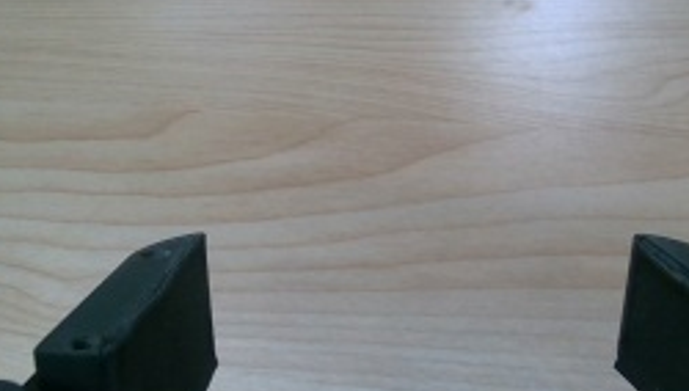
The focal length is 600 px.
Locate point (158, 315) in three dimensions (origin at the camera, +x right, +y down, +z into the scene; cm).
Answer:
(-2.4, 1.6, 7.8)

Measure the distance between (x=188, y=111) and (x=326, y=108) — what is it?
0.154ft

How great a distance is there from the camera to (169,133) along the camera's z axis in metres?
0.20

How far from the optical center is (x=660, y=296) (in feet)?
0.28

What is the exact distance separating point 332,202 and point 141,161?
65 millimetres

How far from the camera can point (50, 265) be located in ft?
0.56

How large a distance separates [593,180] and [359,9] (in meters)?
0.11

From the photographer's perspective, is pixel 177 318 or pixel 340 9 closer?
pixel 177 318

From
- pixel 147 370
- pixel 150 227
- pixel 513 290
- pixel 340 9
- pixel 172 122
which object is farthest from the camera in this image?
pixel 340 9

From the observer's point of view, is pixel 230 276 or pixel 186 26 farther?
pixel 186 26

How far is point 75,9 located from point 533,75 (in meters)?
0.18

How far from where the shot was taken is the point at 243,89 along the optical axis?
208 mm

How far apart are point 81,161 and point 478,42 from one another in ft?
0.45

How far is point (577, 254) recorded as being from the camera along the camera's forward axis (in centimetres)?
15.2

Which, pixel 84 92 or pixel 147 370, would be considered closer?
pixel 147 370

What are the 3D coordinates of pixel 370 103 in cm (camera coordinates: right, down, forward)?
(0.9, -3.0, 19.6)

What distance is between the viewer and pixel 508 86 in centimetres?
19.3

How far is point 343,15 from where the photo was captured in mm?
227

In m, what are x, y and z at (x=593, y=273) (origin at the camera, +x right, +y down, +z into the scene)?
(0.063, 0.020, 0.148)

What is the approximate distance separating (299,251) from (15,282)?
3.17 inches

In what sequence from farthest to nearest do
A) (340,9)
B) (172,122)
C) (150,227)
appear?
(340,9)
(172,122)
(150,227)

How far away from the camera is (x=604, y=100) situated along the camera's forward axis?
18.4 centimetres

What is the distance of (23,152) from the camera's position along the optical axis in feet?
0.66
